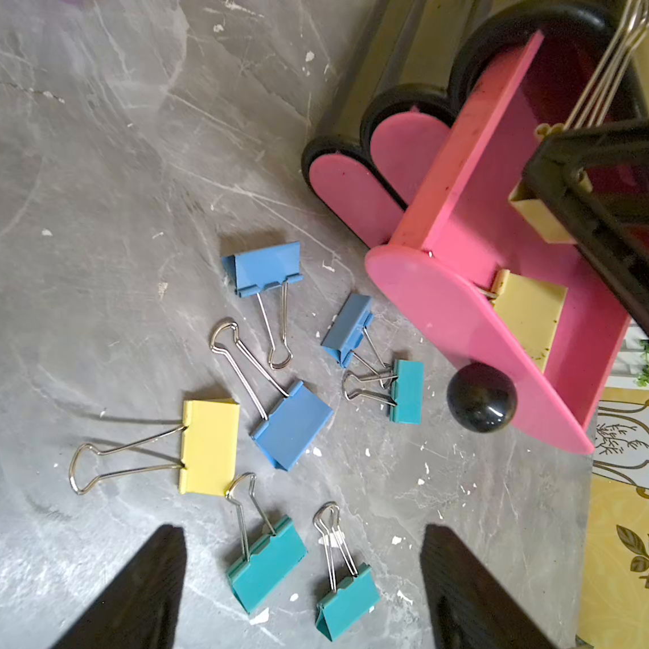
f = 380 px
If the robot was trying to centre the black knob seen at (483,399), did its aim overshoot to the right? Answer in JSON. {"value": "no"}
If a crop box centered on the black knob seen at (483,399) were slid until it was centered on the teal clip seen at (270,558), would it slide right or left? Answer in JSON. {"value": "left"}
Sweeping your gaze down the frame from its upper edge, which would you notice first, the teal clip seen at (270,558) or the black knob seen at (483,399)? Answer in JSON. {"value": "the black knob"}
